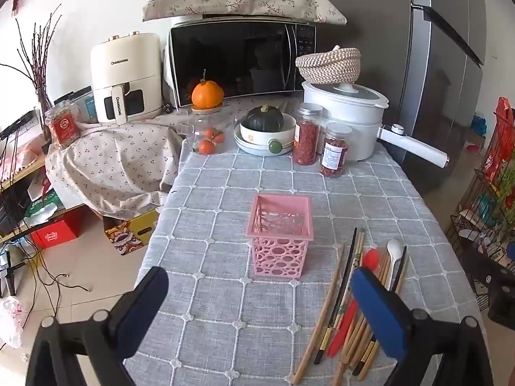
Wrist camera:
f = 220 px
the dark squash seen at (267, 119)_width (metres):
0.10
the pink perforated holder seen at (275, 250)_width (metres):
0.08
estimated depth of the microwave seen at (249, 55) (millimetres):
517
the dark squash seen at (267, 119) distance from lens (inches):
20
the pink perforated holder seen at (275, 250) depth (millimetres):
266
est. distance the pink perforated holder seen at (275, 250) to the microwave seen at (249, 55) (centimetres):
55
